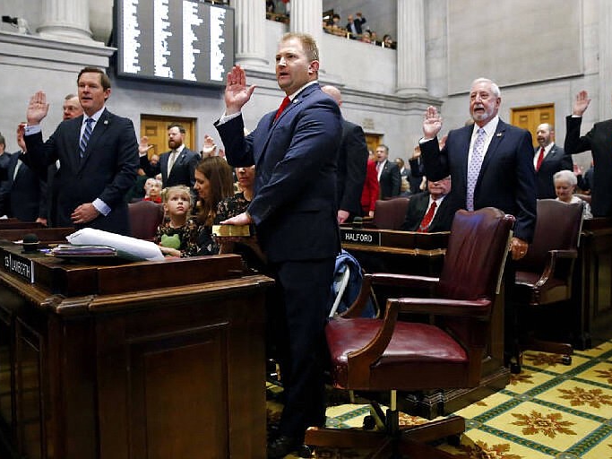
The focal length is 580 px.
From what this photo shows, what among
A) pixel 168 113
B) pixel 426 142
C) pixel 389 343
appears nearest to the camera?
pixel 389 343

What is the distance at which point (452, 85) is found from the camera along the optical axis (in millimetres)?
12990

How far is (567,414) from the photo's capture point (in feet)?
9.30

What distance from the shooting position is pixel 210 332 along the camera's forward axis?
179 cm

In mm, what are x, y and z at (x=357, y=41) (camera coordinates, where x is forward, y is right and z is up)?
(12300, 1090, 3946)

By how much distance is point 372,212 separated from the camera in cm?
555

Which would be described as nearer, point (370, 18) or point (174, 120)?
point (174, 120)

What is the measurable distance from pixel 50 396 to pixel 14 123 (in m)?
6.64

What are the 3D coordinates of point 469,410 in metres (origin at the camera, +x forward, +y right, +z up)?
(2.90, 0.80, -0.89)

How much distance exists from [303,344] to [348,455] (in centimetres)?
53

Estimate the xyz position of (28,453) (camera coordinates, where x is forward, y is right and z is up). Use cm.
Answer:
(186, -90, -72)

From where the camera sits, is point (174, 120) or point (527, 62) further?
point (527, 62)

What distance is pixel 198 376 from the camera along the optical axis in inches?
69.3

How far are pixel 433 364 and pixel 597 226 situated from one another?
107 inches

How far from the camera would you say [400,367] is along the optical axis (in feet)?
6.45

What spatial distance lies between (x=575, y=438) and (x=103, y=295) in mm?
2099

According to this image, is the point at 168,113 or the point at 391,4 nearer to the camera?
the point at 168,113

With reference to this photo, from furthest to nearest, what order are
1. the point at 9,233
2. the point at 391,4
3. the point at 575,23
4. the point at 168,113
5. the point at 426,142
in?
the point at 391,4 > the point at 575,23 > the point at 168,113 > the point at 426,142 > the point at 9,233

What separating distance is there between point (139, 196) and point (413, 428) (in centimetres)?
538

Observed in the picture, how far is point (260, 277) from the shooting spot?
1.94 meters

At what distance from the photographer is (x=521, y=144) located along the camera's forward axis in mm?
3173

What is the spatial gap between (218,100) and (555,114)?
656 centimetres

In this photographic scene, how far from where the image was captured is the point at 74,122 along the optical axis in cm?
325
